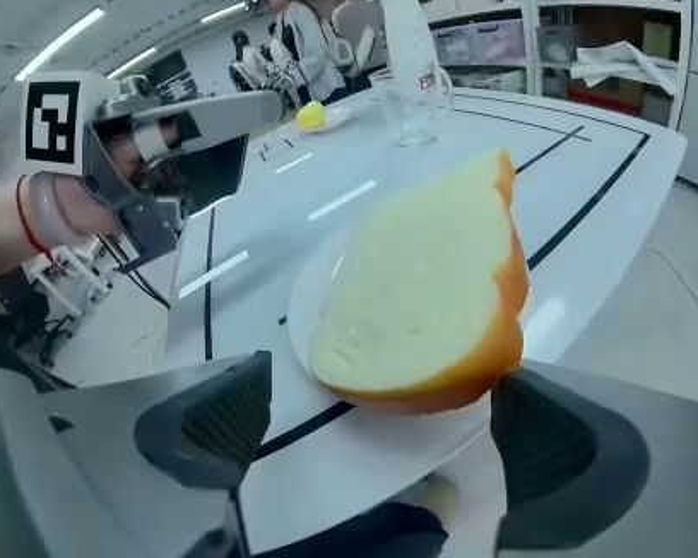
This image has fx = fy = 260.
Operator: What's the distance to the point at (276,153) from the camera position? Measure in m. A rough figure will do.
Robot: 0.49 m
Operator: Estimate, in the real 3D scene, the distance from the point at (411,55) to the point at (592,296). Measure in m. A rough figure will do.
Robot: 0.46 m
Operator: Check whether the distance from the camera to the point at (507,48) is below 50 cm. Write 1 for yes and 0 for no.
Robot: 0
